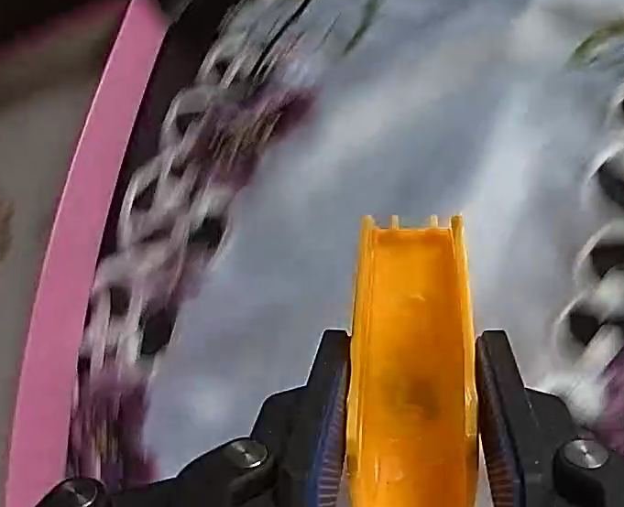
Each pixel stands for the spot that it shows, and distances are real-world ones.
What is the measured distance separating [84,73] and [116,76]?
73 millimetres

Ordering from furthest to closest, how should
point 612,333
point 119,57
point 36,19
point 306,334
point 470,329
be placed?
point 36,19 → point 119,57 → point 306,334 → point 612,333 → point 470,329

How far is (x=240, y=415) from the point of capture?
0.182 m

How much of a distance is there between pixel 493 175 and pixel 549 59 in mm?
57

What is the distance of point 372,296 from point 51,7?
0.399 metres

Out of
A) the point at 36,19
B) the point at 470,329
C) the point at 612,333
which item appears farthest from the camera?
the point at 36,19

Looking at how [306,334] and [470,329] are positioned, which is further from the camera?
[306,334]

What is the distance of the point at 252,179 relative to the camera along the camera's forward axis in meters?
0.218

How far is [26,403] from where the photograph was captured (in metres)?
0.178

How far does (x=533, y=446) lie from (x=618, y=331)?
83mm

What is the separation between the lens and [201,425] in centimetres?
18.5

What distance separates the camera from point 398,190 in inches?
7.66

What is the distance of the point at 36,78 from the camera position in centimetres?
31.0

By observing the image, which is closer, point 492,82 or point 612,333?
point 612,333

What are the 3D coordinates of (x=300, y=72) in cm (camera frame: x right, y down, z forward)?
(-0.7, -7.7, 23.4)

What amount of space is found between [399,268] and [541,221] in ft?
0.219

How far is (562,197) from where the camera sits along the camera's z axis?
17.3 cm

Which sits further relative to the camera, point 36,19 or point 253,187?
point 36,19

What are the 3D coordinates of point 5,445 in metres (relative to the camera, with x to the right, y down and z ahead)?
(-0.137, 0.086, 0.212)

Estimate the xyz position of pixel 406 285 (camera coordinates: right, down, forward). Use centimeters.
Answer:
(2.2, 0.8, 13.1)

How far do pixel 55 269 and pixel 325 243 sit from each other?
0.105 metres

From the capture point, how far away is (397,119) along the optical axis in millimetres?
206

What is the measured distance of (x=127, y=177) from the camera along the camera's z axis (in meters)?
0.247
